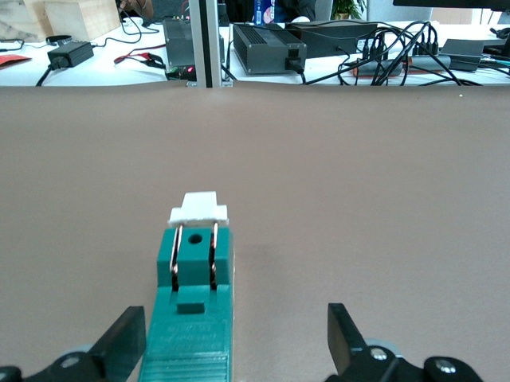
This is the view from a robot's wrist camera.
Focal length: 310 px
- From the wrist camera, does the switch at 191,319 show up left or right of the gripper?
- Left
